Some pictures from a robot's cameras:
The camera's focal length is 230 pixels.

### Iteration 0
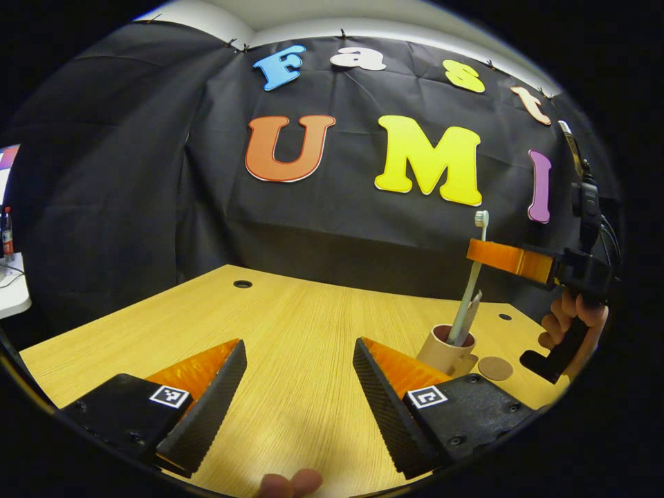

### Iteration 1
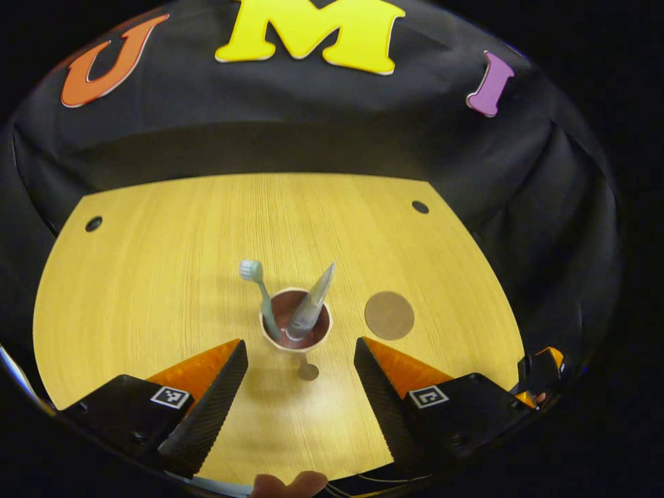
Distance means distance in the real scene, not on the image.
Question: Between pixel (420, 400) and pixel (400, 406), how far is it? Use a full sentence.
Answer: The straight-line distance between pixel (400, 406) and pixel (420, 400) is 0.4 inches.

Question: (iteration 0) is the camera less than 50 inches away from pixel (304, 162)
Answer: yes

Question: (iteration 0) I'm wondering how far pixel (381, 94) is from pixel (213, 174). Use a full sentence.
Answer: A straight line from pixel (213, 174) to pixel (381, 94) would be 32.9 inches long.

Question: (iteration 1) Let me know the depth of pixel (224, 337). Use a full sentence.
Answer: The image puts pixel (224, 337) at a depth of 10.6 inches.

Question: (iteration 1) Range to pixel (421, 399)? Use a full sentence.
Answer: The depth of pixel (421, 399) is 2.6 inches.

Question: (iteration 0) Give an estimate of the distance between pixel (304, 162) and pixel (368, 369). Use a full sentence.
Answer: Between pixel (304, 162) and pixel (368, 369), the distance is 32.3 inches.

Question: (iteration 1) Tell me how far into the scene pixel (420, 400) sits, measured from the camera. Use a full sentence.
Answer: The camera sees pixel (420, 400) at a depth of 2.5 inches.

